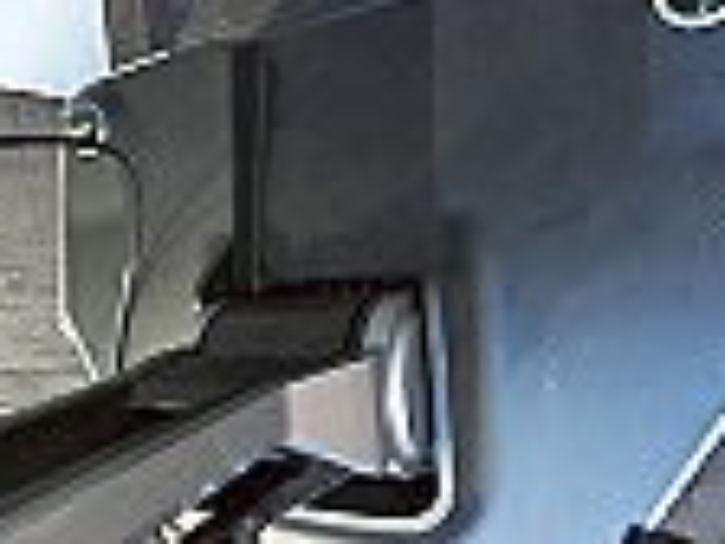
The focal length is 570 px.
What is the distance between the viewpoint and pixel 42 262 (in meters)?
1.018

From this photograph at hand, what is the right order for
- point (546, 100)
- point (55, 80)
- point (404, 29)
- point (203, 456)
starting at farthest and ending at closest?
1. point (55, 80)
2. point (404, 29)
3. point (546, 100)
4. point (203, 456)

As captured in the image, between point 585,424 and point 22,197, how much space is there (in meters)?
1.030

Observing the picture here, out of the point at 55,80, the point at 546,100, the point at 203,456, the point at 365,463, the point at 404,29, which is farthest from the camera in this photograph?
the point at 55,80

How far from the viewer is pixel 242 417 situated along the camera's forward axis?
25.3cm

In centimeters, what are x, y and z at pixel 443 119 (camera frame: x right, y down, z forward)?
(6.1, -11.5, 43.4)

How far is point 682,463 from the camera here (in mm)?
367

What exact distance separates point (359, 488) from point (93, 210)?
1.272 feet

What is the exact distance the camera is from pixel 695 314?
36.5 centimetres

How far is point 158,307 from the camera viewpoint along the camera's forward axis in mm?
543

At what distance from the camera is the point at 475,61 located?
427mm

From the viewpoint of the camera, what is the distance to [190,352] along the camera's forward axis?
397 mm

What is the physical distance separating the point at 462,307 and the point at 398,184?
123 mm

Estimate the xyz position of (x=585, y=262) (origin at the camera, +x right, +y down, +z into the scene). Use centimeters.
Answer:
(15.1, -0.6, 39.1)

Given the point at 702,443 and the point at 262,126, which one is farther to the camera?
the point at 262,126

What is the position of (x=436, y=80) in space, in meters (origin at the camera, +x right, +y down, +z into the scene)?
(0.057, -0.146, 0.439)

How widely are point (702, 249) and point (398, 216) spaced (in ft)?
0.713

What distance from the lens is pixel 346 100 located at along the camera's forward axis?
19.98 inches

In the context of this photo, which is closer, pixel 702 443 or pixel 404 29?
pixel 702 443

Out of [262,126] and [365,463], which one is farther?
[262,126]

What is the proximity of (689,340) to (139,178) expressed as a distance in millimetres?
490

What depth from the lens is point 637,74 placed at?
0.379 metres

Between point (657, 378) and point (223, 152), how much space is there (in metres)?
0.393
